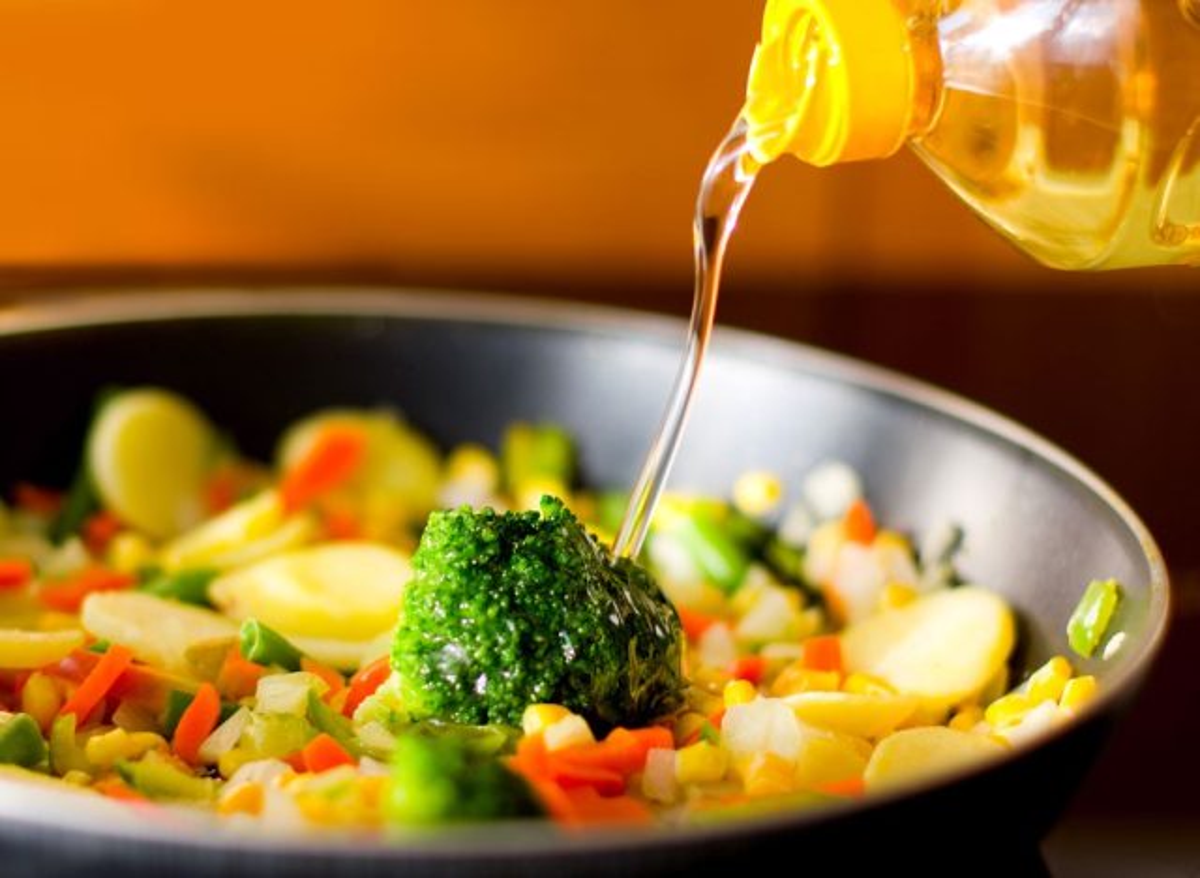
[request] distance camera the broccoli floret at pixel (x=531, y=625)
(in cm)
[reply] 43.0 centimeters
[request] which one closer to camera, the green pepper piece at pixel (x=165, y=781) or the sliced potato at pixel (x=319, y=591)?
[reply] the green pepper piece
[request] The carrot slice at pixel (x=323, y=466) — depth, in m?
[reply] 0.565 meters
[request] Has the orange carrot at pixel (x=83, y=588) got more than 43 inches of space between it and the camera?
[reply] no
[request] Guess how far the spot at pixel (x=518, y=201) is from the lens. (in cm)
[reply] 76.3 centimeters
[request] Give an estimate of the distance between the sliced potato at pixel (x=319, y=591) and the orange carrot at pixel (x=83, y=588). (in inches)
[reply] 1.8 inches
